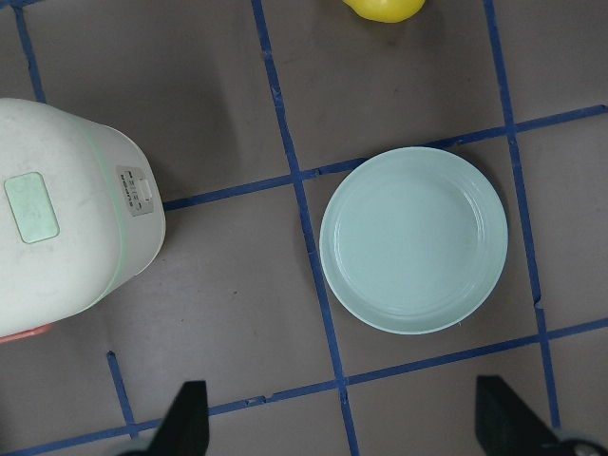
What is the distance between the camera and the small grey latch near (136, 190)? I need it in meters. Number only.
0.387
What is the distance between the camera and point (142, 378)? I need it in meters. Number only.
0.507
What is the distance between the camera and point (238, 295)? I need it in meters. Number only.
0.499
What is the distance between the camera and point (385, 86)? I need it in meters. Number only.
0.476
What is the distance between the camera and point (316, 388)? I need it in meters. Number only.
0.513
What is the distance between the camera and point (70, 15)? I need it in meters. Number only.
0.461
